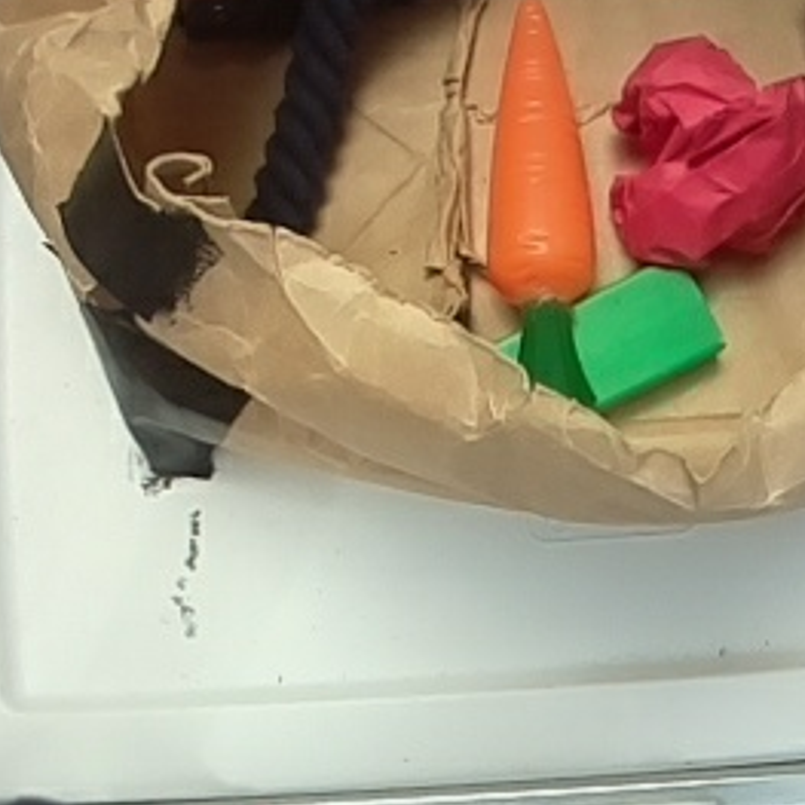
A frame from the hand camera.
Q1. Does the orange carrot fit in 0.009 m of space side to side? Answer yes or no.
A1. No.

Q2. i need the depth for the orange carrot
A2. Around 0.253 m.

